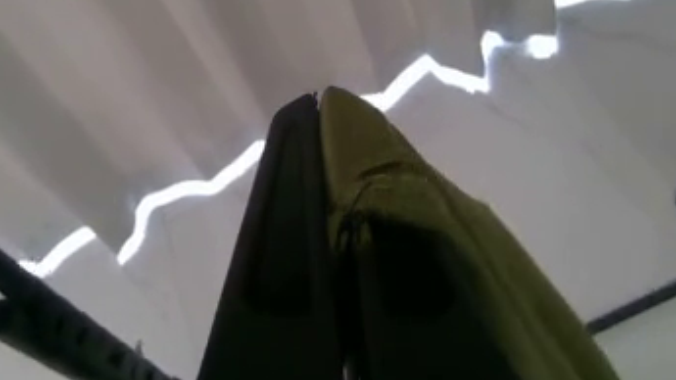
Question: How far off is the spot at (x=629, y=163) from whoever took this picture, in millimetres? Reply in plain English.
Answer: The distance from the camera to the spot at (x=629, y=163) is 1141 mm.

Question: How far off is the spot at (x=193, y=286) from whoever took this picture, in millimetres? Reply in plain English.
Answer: The distance from the camera to the spot at (x=193, y=286) is 1245 mm.

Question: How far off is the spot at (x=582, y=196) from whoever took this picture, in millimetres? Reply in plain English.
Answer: The distance from the camera to the spot at (x=582, y=196) is 1131 mm.

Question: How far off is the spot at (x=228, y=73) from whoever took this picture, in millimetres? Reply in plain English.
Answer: The distance from the camera to the spot at (x=228, y=73) is 1131 mm.

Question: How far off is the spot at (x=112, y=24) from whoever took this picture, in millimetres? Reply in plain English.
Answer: The distance from the camera to the spot at (x=112, y=24) is 993 mm.

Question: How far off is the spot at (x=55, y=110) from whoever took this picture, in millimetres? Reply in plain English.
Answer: The distance from the camera to the spot at (x=55, y=110) is 1092 mm.

